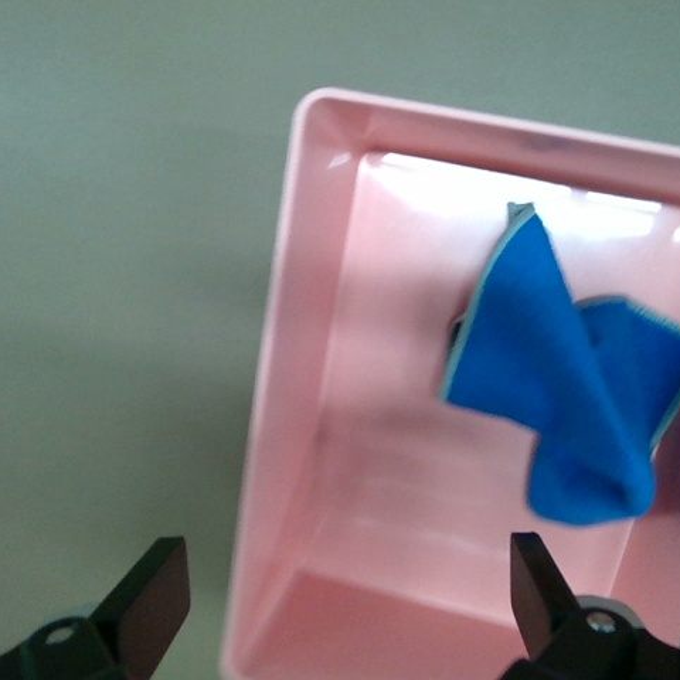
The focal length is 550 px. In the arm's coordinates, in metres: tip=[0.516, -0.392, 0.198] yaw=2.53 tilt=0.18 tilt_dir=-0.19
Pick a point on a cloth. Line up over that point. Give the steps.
Cloth: at (570, 390)
Where the gripper would land: (417, 375)
Gap right in the picture ≈ 0.086 m
Gap up in the picture ≈ 0.009 m (measured parallel to the ground, though from here the point appears below the landing spot)
Picture right, in the arm's axes = (cos(yaw), sin(yaw)) = (cos(2.53), sin(2.53)) = (-0.819, 0.574)
Picture up, in the arm's axes = (-sin(yaw), cos(yaw)) = (-0.574, -0.819)
Move = gap right × picture right + gap up × picture up = 0.086 × (-0.819, 0.574) + 0.009 × (-0.574, -0.819) = (-0.076, 0.042) m
Target = tip + move = (0.516, -0.392) + (-0.076, 0.042) = (0.440, -0.350) m
Length of the move = √((-0.076)² + 0.042²) = 0.087 m
Lined up to begin with (within 0.02 m)? 0.087 ≥ 0.02, so no
